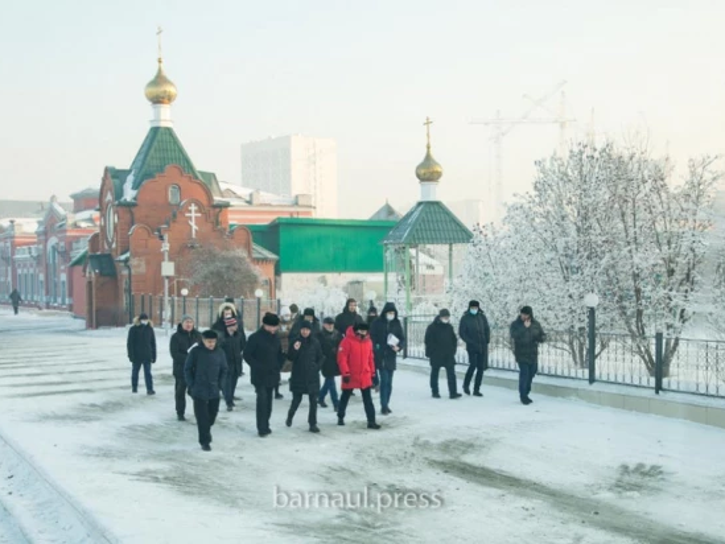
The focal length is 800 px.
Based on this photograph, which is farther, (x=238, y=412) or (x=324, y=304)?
(x=324, y=304)

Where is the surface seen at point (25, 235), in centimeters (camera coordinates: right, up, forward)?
(-3052, 329, 7226)

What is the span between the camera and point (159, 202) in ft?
134

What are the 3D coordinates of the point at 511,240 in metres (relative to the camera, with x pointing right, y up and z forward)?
(4.09, 0.85, 21.95)

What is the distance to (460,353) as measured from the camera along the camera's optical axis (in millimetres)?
19561

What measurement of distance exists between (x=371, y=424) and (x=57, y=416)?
5.41 m

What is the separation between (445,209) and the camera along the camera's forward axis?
3405 cm

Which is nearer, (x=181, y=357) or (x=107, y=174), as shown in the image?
(x=181, y=357)

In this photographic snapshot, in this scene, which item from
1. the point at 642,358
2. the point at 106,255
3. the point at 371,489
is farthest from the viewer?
the point at 106,255

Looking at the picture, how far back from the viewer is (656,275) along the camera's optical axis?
59.0 ft

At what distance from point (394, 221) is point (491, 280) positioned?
36.6 metres

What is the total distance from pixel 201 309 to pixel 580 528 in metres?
24.5

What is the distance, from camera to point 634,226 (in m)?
18.3

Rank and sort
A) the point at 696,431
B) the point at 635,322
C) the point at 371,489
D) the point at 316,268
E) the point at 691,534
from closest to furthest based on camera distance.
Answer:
the point at 691,534 < the point at 371,489 < the point at 696,431 < the point at 635,322 < the point at 316,268

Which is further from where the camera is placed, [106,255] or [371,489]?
[106,255]

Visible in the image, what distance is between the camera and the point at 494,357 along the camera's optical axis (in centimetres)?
1766

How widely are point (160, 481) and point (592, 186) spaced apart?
13.4 meters

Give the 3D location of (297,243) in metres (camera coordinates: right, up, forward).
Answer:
(-4.29, 1.88, 52.98)

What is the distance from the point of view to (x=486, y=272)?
22.9 metres

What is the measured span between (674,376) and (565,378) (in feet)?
7.32

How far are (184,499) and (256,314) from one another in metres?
18.6

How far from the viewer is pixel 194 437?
37.7ft

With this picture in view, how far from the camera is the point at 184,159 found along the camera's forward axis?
4298 centimetres
